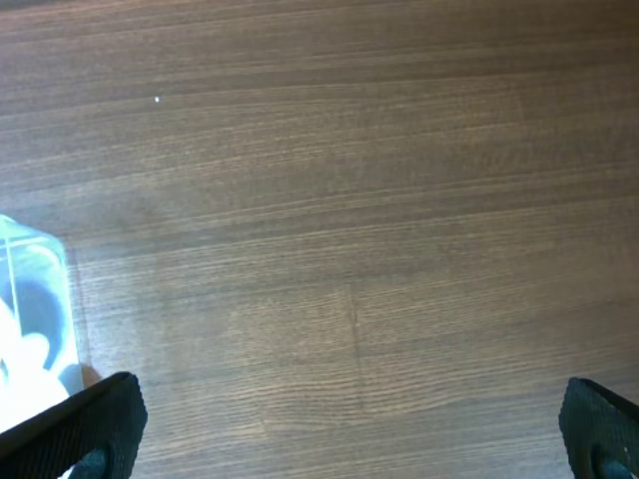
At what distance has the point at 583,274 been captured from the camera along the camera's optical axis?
12.92 inches

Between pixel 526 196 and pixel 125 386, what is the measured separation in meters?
0.333

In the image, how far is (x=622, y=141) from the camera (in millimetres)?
346

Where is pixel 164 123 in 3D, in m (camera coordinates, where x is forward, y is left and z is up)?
(0.366, 0.127, 0.096)

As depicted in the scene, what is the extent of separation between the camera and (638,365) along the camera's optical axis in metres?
0.314

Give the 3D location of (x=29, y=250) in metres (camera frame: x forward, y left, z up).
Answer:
(0.350, 0.224, -0.009)

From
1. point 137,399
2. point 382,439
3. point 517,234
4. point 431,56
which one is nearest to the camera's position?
point 137,399

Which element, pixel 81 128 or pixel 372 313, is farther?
pixel 81 128

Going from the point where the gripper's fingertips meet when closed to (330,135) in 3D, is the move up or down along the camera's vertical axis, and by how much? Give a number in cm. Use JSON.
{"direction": "up", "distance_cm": 12.1}

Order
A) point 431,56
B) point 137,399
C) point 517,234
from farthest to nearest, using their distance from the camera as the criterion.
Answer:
1. point 431,56
2. point 517,234
3. point 137,399

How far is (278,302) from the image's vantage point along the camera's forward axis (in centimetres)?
33.5

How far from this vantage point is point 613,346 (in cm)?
31.7

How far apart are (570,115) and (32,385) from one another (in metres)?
0.477

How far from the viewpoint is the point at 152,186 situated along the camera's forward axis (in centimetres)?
35.6

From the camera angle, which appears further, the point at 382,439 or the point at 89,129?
the point at 89,129

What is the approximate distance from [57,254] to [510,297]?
35.4 cm

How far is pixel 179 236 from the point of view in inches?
13.70

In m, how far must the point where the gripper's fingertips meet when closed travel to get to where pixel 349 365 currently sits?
0.238

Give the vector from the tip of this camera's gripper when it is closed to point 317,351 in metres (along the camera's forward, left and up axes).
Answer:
(0.233, 0.008, -0.050)

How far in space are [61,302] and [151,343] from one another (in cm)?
7.6

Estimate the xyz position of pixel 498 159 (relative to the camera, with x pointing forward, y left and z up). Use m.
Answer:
(0.348, -0.149, 0.067)

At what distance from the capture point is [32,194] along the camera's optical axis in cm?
35.9

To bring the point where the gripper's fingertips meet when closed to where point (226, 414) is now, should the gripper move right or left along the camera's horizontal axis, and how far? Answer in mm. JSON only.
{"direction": "left", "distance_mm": 74}

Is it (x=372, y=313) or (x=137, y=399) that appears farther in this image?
(x=372, y=313)

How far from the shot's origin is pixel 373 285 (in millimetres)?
334

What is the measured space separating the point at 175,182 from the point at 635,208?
37.8 centimetres
